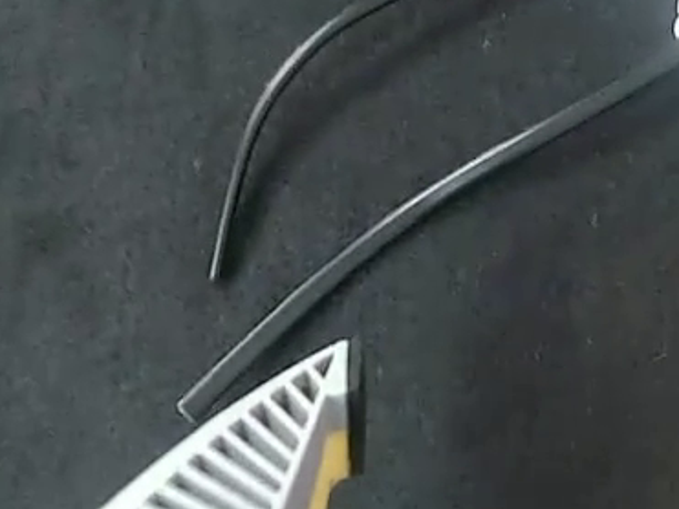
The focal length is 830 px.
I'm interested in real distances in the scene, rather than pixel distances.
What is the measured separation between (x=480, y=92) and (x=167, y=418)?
100 mm

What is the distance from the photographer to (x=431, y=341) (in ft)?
0.57

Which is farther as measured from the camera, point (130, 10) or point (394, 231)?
point (130, 10)

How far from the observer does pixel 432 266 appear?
179 mm

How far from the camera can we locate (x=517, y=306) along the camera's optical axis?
0.567 ft

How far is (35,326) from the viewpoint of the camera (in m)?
0.19

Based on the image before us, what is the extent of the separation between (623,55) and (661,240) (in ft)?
0.15

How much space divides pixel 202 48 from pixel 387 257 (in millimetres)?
74

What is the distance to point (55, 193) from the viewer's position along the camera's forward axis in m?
0.20

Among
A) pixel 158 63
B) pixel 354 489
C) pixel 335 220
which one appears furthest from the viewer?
pixel 158 63

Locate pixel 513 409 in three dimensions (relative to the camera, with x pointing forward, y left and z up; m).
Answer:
(0.166, -0.035, -0.031)

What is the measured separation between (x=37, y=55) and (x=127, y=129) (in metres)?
0.04

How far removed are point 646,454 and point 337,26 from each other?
11.2cm

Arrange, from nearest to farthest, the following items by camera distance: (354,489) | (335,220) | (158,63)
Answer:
(354,489) < (335,220) < (158,63)

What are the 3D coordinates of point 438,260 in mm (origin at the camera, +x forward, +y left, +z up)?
(179, -21, -1)

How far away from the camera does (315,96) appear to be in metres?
0.20

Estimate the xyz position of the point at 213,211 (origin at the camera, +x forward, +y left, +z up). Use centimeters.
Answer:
(19.4, 2.9, 1.0)

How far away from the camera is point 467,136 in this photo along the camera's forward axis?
0.616 ft

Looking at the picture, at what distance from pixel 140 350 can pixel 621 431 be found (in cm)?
10.3

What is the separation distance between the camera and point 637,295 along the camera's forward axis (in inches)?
6.64

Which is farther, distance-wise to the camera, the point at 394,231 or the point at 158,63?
the point at 158,63

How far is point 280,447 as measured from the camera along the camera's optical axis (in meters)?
0.11

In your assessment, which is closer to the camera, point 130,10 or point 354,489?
point 354,489
